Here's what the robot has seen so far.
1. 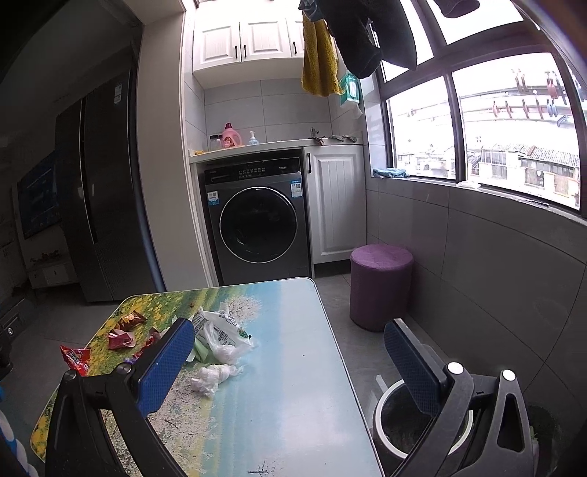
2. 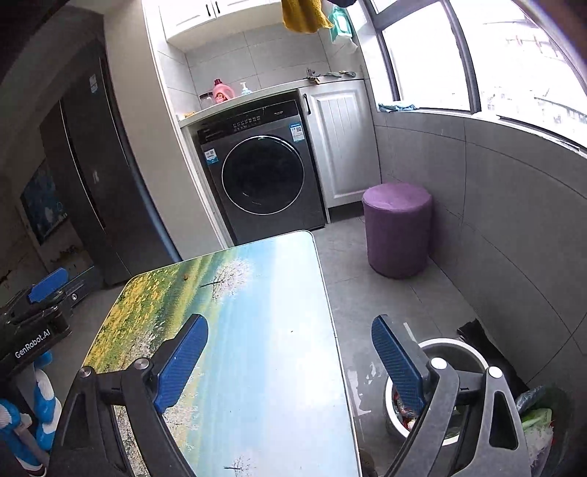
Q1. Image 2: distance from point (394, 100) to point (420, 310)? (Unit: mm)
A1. 1137 mm

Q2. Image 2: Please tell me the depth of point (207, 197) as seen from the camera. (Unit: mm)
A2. 1295 mm

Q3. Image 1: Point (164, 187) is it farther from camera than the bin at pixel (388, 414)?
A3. yes

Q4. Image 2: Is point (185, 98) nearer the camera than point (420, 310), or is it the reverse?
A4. point (420, 310)

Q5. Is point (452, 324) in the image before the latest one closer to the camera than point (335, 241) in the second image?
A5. yes

